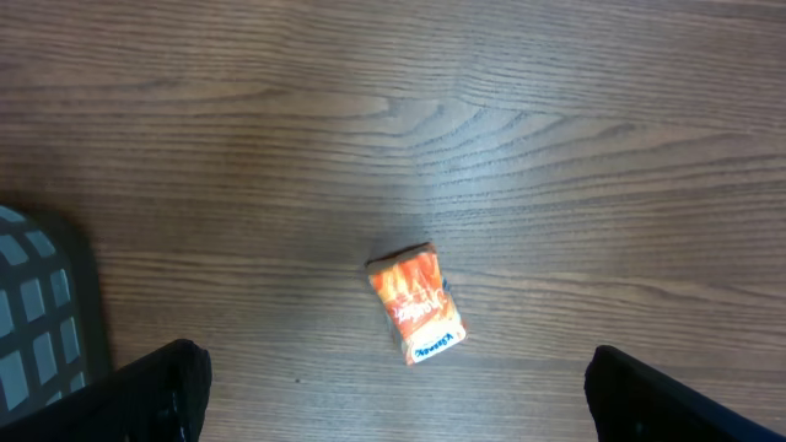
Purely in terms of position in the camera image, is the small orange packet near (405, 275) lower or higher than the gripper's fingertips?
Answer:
higher
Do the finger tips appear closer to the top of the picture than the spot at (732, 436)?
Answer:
yes
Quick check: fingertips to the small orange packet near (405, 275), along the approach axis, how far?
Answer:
16 centimetres
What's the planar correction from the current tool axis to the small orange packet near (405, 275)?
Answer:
right: 1 centimetre, down: 8 centimetres
